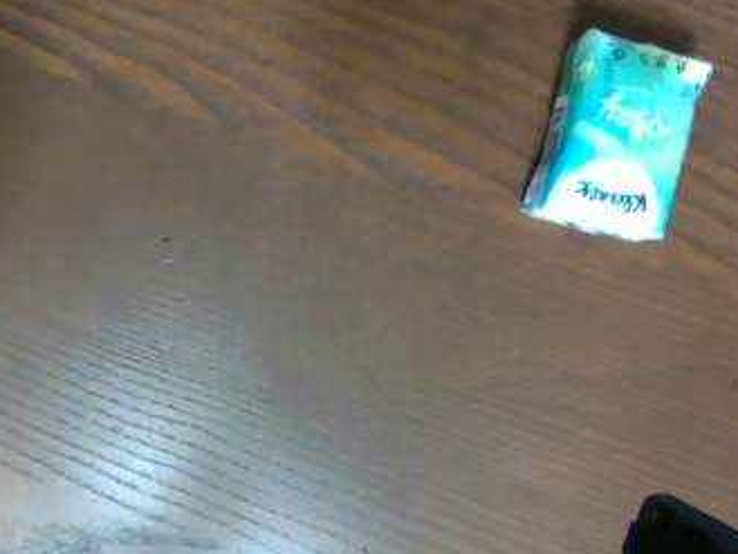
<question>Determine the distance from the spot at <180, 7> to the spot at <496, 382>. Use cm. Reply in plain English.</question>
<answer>Just about 21.7 cm.</answer>
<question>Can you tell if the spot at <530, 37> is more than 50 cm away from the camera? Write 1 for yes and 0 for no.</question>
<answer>0</answer>
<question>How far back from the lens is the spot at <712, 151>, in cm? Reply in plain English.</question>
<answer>Around 33.8 cm.</answer>
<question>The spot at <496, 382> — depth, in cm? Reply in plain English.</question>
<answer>The spot at <496, 382> sits about 33.7 cm away.</answer>
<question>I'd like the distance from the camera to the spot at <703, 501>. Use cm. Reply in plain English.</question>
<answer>Roughly 35.0 cm.</answer>
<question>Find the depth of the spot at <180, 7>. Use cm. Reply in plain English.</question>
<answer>31.0 cm, roughly.</answer>
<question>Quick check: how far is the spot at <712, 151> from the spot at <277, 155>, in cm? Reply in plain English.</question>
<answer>About 18.9 cm apart.</answer>
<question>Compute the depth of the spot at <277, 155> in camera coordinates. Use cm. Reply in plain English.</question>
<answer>Roughly 31.9 cm.</answer>
